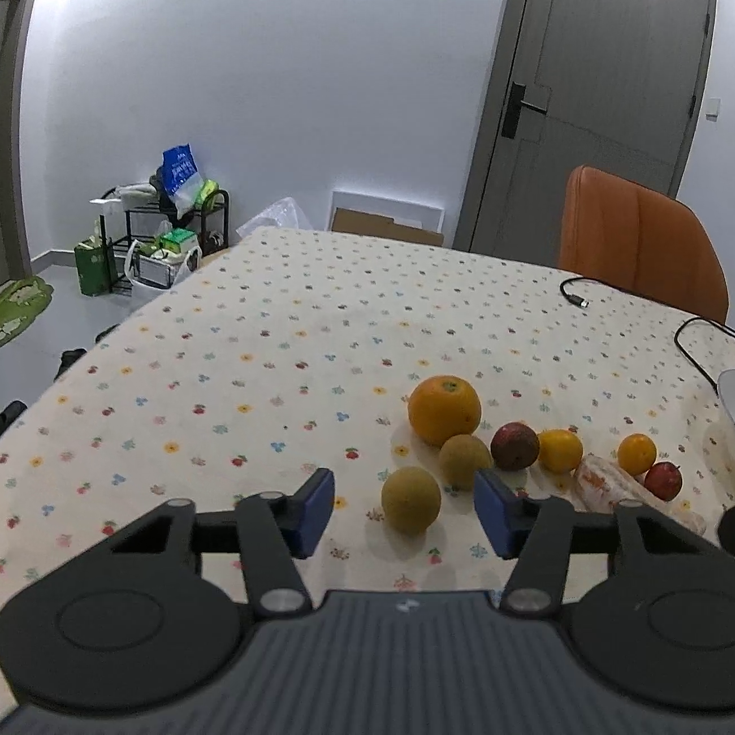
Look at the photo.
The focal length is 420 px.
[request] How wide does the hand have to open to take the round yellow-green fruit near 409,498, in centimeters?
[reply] 2.6
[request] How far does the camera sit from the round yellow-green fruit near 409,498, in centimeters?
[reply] 17.1
